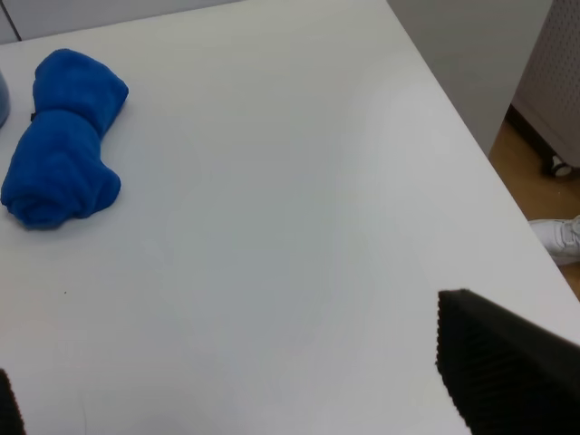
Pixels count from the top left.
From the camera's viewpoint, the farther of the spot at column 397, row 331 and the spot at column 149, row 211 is the spot at column 149, row 211.
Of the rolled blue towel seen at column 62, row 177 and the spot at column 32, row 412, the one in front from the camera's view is the spot at column 32, row 412.
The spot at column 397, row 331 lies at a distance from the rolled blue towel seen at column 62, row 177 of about 9.2 in.
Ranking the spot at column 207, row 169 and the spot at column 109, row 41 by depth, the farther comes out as the spot at column 109, row 41.
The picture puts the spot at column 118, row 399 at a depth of 12.1 in.
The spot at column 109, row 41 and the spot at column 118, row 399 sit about 14.0 in from each other.
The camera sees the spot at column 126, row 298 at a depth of 13.7 in.
